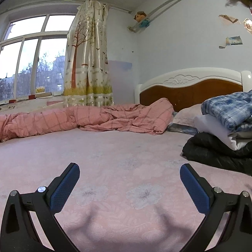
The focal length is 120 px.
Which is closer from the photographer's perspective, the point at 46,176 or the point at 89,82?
the point at 46,176

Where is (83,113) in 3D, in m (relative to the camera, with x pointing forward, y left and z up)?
(0.959, 0.357, 0.105)

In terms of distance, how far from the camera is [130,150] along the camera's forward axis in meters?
0.471

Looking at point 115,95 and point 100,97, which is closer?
point 100,97

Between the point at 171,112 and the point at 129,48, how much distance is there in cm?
134.1

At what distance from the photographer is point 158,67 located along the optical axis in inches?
51.95

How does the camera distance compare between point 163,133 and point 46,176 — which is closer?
point 46,176

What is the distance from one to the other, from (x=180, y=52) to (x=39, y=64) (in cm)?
170.5

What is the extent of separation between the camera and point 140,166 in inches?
12.93

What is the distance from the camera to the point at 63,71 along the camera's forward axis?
1.249m

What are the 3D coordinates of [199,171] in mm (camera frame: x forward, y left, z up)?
(250, -190, -117)

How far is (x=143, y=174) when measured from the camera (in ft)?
0.928

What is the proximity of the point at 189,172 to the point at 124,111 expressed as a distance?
34.32 inches

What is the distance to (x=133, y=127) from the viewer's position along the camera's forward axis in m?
0.799

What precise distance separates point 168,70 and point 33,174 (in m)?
1.445

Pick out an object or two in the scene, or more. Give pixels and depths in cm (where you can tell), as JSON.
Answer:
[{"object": "pink bed sheet", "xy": [120, 155], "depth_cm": 42.2}, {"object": "wooden headboard", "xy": [191, 91], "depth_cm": 95.8}, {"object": "folded blue plaid shirt", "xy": [238, 110]}, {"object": "rumpled pink checked quilt", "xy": [83, 122], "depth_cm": 93.5}, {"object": "black jacket", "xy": [217, 153], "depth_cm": 25.9}, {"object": "folded white garment", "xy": [224, 135], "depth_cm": 22.7}]

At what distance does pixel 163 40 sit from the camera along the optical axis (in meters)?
1.169

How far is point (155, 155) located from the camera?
1.324ft
